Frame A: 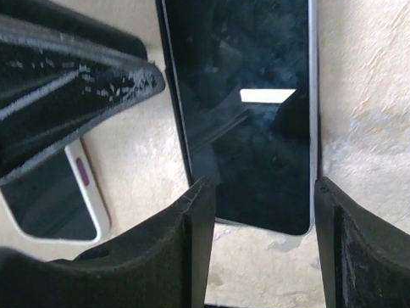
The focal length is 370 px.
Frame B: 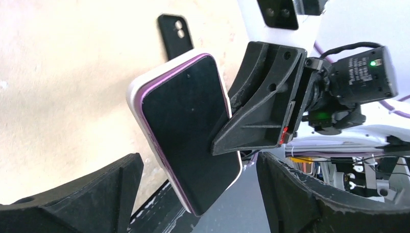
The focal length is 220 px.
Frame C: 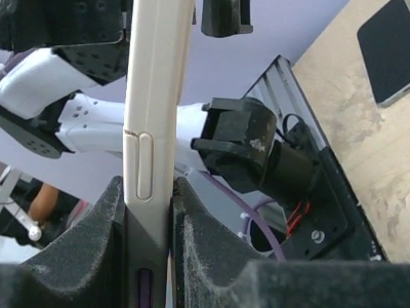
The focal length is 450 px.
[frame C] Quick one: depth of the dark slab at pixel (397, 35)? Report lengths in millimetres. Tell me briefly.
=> Depth: 533 millimeters.
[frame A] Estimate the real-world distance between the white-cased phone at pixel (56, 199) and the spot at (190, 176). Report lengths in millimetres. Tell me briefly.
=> Approximately 102 millimeters.
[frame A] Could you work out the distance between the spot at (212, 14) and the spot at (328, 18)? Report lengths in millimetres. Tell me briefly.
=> Straight line: 53 millimeters.
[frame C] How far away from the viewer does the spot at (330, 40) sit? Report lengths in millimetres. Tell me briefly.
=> The spot at (330, 40) sits about 663 millimeters away.
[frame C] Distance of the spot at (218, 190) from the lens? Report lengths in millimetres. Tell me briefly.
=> Its depth is about 721 millimeters.
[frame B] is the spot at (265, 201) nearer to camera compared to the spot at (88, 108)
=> yes
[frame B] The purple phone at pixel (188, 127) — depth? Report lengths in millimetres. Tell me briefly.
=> Depth: 167 millimeters.
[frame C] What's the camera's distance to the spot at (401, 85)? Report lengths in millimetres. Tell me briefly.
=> It's about 490 millimeters away.
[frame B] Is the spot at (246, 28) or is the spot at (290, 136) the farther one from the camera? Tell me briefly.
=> The spot at (246, 28), by depth.
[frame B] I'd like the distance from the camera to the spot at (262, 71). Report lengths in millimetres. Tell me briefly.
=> Approximately 226 millimeters.
